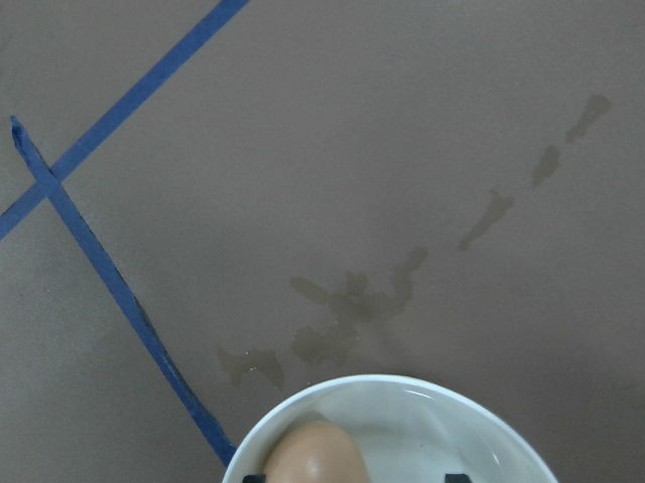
How far does point (532, 248) lie from the point of view of this shot, in m? Just the number.
0.188
So how far away from us is point (162, 357) in this picture, in m? Just the number.
0.224
Along the viewing direction, how far away is point (315, 304), in m? Just the number.
0.208
Depth to point (572, 357), please. Answer in m. Just the number.
0.184
